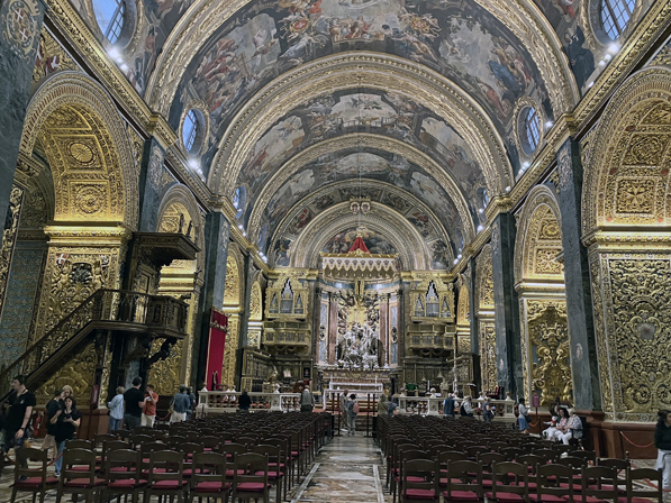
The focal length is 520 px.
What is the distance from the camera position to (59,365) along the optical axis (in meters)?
10.8

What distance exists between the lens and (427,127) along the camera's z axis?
22285 mm

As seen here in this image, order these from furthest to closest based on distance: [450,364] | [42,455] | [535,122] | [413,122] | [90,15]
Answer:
[450,364]
[413,122]
[535,122]
[90,15]
[42,455]

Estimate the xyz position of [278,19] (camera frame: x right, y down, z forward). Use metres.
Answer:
(-1.79, -7.27, 16.25)

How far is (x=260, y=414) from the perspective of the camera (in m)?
12.7

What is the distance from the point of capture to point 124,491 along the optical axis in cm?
520

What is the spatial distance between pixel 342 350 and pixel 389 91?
607 inches

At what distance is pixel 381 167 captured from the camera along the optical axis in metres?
27.6

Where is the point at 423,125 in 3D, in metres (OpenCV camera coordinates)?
(3.78, -5.45, 22.38)

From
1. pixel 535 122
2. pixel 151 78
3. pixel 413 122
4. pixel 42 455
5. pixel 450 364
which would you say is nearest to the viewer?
pixel 42 455

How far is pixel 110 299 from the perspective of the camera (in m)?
11.6

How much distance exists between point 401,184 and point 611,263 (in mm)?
17455

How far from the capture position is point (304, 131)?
23358 mm

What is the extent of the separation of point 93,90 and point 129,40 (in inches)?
77.2

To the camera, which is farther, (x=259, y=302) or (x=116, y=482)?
(x=259, y=302)

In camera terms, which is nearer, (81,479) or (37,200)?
(81,479)

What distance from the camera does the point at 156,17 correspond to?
1307 centimetres

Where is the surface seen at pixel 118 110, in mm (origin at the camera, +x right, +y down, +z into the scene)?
(-5182, -3370, 12393)

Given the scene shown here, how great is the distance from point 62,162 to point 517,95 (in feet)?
43.3

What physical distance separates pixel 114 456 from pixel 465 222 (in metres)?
20.8

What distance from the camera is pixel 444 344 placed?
27928 mm

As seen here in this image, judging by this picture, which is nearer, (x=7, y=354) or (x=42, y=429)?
(x=42, y=429)

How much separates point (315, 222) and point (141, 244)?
59.7ft
